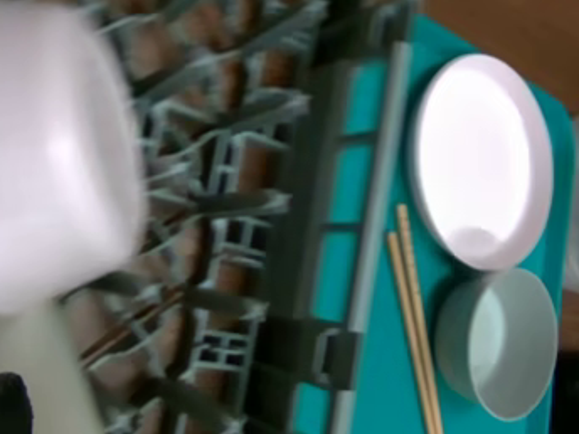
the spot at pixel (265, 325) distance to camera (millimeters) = 336
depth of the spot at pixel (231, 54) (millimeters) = 337
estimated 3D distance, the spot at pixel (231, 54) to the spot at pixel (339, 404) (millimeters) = 213
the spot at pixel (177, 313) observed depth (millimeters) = 327
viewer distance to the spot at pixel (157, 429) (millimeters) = 316
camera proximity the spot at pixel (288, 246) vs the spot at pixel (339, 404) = spot at pixel (339, 404)
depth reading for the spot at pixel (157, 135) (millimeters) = 306
